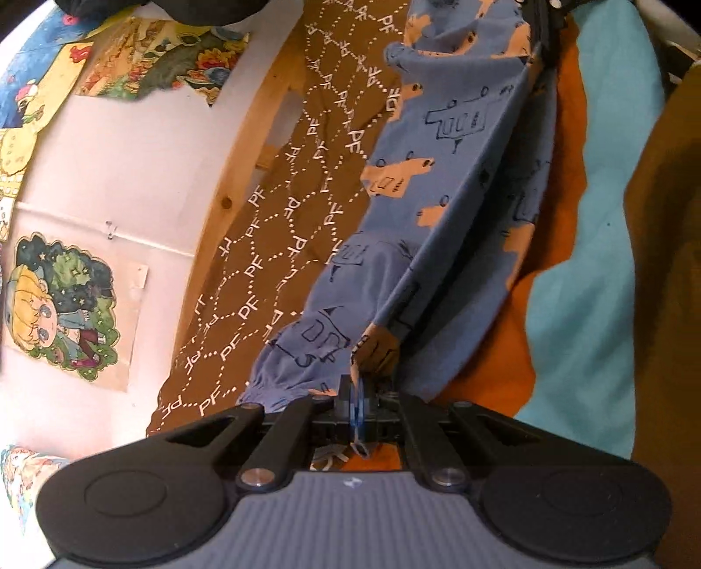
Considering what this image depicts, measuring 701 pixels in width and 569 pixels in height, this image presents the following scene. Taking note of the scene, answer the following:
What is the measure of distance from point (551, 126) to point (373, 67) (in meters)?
0.306

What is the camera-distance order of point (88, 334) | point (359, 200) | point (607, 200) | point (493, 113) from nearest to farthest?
point (607, 200)
point (493, 113)
point (359, 200)
point (88, 334)

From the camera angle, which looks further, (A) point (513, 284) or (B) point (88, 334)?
(B) point (88, 334)

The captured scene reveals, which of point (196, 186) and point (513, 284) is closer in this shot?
point (513, 284)

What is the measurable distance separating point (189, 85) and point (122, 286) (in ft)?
1.451

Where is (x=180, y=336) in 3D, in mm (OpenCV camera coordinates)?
(-295, 55, 497)

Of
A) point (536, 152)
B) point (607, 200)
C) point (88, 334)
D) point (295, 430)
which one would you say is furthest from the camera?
point (88, 334)

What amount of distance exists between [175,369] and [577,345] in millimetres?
449

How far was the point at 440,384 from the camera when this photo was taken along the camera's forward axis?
0.158 meters

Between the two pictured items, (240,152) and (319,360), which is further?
(240,152)

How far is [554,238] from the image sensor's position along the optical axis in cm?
14.0

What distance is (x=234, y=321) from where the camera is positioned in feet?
1.281

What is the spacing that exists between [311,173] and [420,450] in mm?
449

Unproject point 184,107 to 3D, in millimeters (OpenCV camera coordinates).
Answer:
(-353, -410, 516)

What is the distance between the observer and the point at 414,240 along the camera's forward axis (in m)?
0.250

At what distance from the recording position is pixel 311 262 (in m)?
0.345

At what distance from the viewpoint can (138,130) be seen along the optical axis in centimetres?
48.4

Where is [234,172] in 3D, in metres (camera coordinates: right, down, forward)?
(-0.211, -0.232, 0.513)

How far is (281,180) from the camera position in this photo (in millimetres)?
503

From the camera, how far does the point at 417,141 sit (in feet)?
0.889

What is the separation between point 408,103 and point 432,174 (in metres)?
0.101

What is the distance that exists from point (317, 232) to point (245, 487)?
36.5 cm

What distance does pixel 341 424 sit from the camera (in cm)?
10.3
